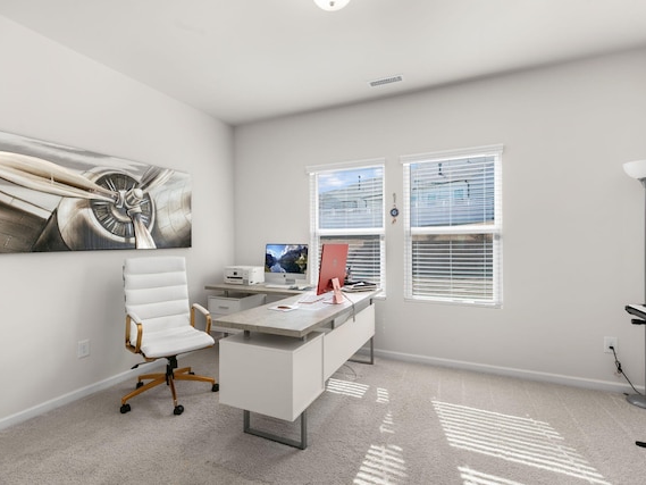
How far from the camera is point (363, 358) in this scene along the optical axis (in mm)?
3547

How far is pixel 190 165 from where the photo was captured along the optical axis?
373 cm

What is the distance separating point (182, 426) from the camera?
88.3 inches

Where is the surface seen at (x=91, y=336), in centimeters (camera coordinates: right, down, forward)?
(-196, 80, 276)

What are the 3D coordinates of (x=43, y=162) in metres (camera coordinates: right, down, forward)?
(-2.07, -0.59, 2.41)

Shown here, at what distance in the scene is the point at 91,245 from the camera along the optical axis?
2.73m

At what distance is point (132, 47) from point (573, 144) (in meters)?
3.73

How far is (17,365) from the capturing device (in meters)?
2.28

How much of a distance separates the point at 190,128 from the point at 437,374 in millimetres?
3649

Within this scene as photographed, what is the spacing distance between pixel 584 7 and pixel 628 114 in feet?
3.45

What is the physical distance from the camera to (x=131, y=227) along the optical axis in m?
3.06

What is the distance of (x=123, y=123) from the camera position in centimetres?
300

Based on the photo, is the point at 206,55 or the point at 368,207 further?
the point at 368,207

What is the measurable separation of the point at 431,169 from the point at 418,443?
8.12 ft

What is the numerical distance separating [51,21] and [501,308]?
424 cm

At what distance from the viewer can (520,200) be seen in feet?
10.2

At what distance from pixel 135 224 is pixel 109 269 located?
47cm

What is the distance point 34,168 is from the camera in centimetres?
236

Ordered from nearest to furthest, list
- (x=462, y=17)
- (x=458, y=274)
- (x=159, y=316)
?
(x=462, y=17)
(x=159, y=316)
(x=458, y=274)

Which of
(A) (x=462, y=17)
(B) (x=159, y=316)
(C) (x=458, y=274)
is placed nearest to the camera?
(A) (x=462, y=17)

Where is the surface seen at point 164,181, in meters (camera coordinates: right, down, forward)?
(-1.63, -0.63, 3.37)

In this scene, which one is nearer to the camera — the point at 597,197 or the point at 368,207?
the point at 597,197

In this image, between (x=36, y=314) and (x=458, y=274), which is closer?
(x=36, y=314)
